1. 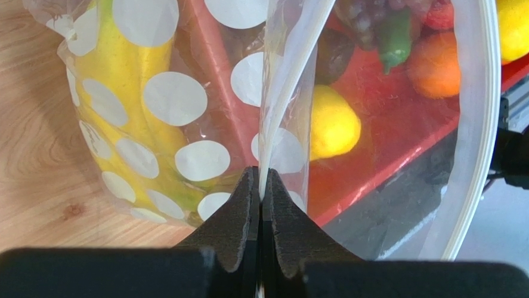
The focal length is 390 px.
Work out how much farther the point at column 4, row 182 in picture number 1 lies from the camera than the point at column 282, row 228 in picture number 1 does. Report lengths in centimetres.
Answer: 18.4 centimetres.
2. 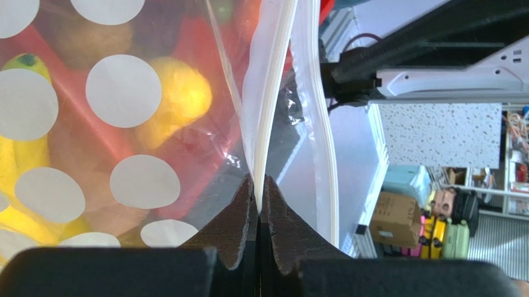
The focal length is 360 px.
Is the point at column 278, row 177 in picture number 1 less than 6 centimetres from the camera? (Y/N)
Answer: N.
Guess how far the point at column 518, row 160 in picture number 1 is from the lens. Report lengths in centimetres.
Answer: 50.3 centimetres.
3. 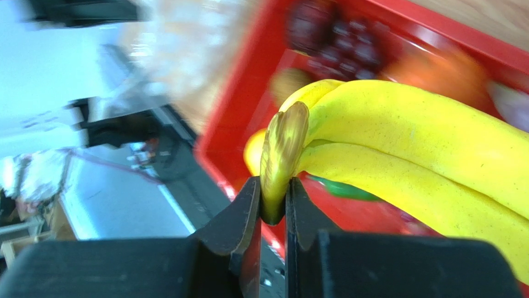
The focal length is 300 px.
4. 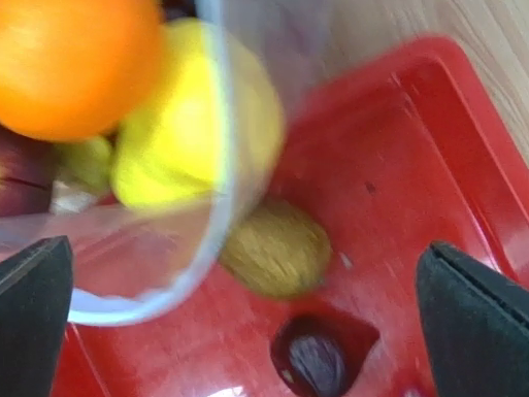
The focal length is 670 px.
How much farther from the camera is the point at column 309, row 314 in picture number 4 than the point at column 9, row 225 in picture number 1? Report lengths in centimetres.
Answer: 12.6 centimetres.
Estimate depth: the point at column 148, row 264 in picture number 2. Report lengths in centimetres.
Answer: 3.3 centimetres.
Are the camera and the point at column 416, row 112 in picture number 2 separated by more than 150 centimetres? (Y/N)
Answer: Y.
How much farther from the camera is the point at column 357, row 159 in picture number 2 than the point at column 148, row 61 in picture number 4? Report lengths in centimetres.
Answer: 66.6 centimetres.
